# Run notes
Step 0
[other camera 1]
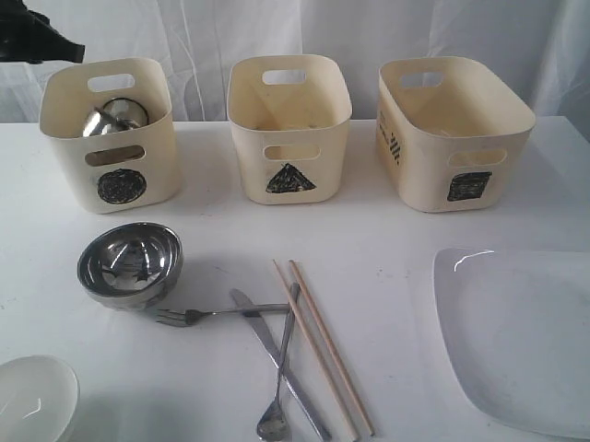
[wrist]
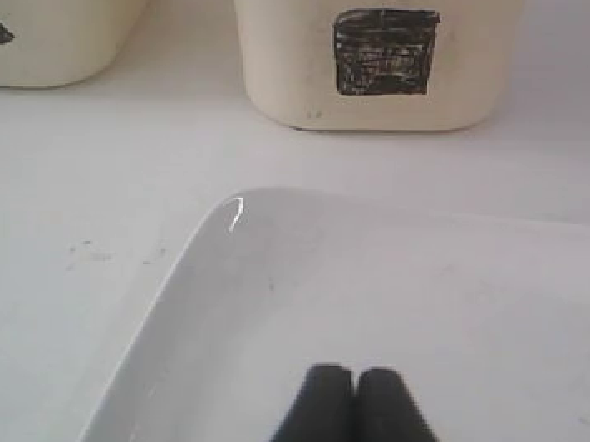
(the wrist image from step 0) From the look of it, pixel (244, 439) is 0.316 meters from the camera.
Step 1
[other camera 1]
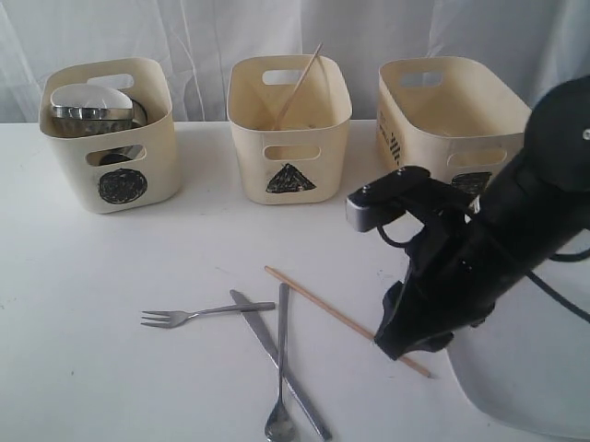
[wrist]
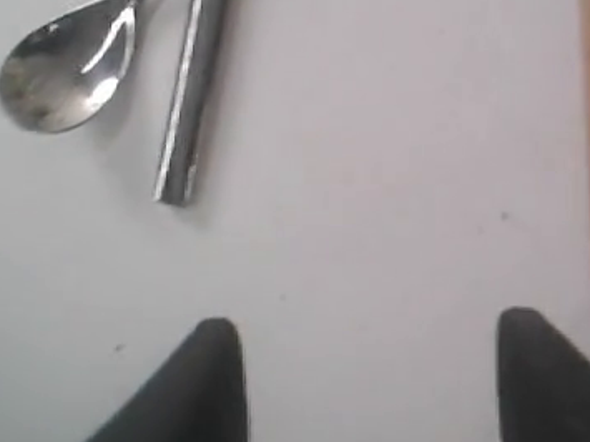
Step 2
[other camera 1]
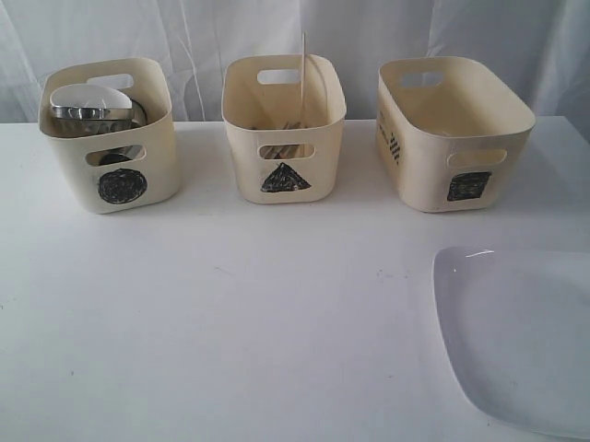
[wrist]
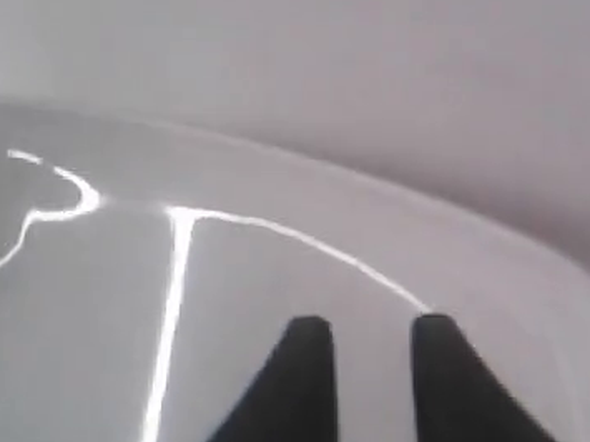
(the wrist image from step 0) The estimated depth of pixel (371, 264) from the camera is 0.390 meters.
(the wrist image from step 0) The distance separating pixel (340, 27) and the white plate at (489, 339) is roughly 0.188 meters.
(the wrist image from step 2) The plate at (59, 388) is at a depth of 0.258 meters.
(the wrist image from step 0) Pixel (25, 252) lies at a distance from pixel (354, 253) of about 0.162 meters.
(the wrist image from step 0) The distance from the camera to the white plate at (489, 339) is 0.350 meters.
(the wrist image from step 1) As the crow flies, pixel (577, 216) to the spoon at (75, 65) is 0.155 meters.
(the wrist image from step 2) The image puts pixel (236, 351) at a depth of 0.233 meters.
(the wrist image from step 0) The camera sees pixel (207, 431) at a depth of 0.321 meters.
